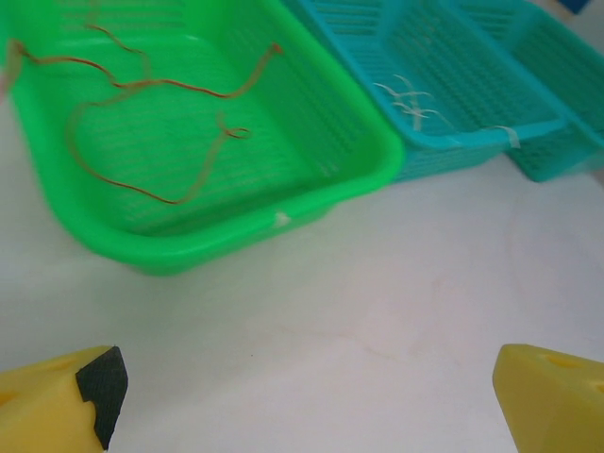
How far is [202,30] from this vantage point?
45.9 cm

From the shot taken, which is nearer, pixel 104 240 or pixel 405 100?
pixel 104 240

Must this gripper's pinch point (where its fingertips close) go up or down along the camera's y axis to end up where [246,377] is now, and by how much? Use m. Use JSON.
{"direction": "down", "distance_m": 0.073}

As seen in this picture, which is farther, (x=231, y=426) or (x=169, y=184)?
(x=169, y=184)

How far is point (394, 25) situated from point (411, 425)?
0.565 metres

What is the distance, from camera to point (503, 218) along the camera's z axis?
451mm

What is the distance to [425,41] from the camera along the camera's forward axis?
551 mm

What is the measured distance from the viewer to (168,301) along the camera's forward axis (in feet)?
0.912

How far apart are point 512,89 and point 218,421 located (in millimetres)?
490

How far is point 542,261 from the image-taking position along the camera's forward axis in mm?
426

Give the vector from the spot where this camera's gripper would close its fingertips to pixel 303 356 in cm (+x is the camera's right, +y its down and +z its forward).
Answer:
(-0.1, 6.5, 19.0)

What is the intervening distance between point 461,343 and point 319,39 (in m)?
0.328

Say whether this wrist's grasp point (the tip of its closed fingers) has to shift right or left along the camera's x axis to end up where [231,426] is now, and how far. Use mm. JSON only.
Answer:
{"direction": "left", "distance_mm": 48}

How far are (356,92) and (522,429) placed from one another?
0.996ft

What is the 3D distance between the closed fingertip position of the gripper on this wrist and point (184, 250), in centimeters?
12.8

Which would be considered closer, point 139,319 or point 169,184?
point 139,319

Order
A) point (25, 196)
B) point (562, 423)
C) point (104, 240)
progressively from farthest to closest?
point (25, 196)
point (104, 240)
point (562, 423)

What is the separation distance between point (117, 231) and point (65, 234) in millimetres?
120

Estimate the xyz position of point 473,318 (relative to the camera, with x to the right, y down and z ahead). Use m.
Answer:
(0.162, 0.088, 0.351)

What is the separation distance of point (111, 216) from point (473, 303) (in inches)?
13.27

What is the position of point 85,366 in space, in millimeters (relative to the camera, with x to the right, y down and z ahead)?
(-47, 30, 79)

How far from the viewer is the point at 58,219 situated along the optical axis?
0.194m

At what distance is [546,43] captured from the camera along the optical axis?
649 millimetres

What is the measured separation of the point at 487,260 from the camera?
1.318ft

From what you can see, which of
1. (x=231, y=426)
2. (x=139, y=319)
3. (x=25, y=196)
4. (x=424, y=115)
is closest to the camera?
(x=231, y=426)

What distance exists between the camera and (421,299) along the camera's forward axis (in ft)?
1.137

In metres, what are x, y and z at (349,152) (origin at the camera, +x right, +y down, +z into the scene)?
(0.044, -0.068, 0.346)
